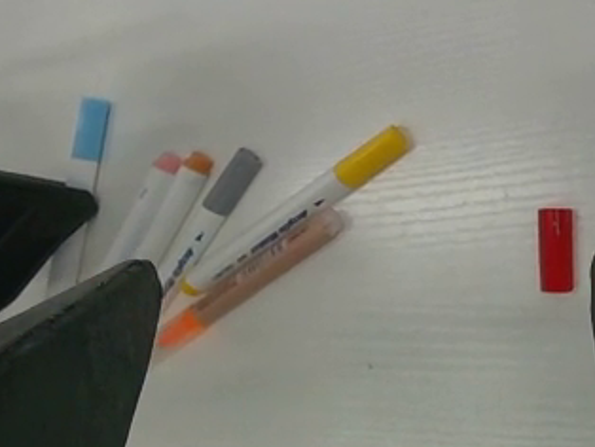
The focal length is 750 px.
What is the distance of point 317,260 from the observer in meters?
0.32

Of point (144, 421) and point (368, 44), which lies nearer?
point (368, 44)

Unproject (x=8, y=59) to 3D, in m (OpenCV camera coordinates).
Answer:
(-0.154, -0.089, 0.419)

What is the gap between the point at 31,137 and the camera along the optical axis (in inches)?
16.07

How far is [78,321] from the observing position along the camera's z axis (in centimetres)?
11.9

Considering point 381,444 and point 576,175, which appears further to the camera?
point 381,444

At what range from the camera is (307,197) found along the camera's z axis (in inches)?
12.32

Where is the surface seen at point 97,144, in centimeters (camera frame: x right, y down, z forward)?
(-9.8, -3.9, 38.4)

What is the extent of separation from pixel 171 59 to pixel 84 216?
0.09 metres

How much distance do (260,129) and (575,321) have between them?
6.18 inches

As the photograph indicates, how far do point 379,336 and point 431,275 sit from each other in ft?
0.11

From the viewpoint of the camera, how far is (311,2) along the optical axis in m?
0.32

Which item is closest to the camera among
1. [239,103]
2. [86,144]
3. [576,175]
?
[576,175]

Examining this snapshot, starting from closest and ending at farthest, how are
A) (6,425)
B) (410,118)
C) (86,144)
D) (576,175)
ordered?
(6,425)
(576,175)
(410,118)
(86,144)

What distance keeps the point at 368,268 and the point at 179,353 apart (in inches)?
4.07

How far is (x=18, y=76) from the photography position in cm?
41.5

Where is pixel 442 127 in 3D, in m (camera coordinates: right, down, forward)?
(0.057, -0.038, 0.291)

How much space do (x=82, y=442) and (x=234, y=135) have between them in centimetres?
23.4

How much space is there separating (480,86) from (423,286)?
82 millimetres

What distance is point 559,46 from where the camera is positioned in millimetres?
268

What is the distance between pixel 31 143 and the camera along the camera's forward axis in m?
0.41

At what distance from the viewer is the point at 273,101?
1.089ft

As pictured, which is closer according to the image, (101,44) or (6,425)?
(6,425)
